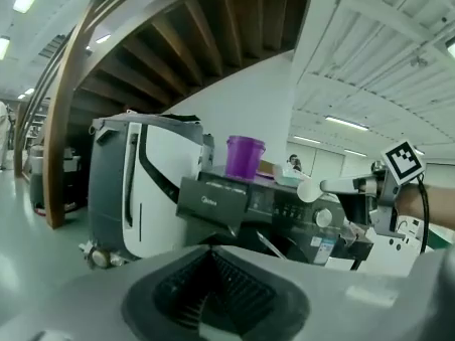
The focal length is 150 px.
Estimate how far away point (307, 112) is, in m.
3.477
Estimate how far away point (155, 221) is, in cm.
78.7
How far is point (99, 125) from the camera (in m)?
0.777
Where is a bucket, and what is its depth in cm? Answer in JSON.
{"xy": [244, 150], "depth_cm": 60.2}
